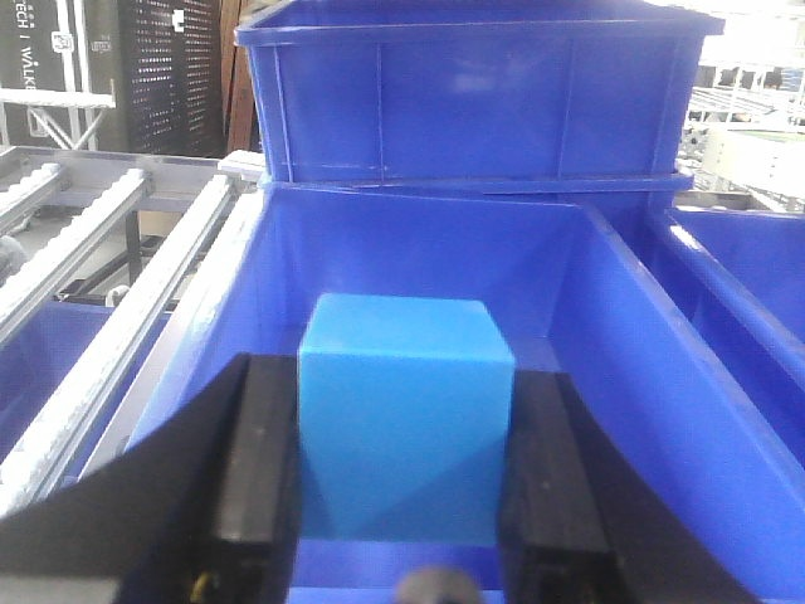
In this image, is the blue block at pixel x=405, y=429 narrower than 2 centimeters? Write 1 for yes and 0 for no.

0

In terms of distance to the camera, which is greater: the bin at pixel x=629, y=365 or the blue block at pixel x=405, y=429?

the bin

